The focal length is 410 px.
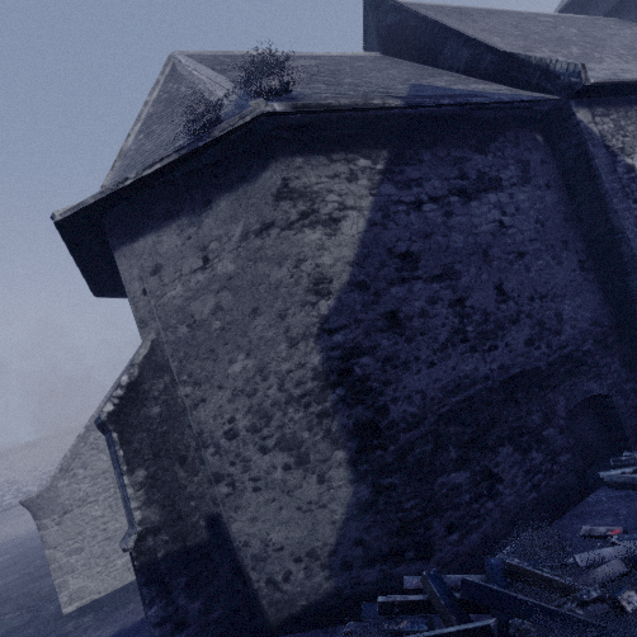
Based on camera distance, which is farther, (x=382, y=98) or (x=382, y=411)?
(x=382, y=98)

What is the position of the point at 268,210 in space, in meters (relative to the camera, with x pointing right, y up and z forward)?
(-0.74, 1.58, 6.20)

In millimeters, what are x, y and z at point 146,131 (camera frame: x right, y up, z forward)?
(-3182, 3432, 7988)

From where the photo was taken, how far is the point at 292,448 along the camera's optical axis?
5.91 metres

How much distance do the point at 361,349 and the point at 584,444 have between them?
5.10 m

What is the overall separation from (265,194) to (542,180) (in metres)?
5.69

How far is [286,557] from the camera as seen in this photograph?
587 cm

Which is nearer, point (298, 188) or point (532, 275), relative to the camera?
point (298, 188)

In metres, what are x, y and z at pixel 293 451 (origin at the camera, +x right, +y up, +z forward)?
(-0.37, -1.99, 5.90)

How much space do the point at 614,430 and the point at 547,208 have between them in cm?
452

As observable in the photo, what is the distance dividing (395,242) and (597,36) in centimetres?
1304

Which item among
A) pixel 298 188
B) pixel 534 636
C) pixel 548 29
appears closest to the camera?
pixel 534 636

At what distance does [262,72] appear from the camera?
5.72 metres

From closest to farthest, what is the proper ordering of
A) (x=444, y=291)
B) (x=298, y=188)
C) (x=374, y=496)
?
(x=374, y=496)
(x=298, y=188)
(x=444, y=291)

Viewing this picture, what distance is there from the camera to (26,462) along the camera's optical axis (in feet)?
144

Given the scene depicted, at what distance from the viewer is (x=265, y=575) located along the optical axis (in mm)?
5964

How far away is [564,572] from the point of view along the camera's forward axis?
430cm

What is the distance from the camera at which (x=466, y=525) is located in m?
5.53

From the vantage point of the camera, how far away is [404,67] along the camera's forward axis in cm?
1044

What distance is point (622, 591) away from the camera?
3.61 m

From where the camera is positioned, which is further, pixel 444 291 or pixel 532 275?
pixel 532 275

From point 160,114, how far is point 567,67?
7717mm

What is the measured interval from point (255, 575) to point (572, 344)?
6.82 metres
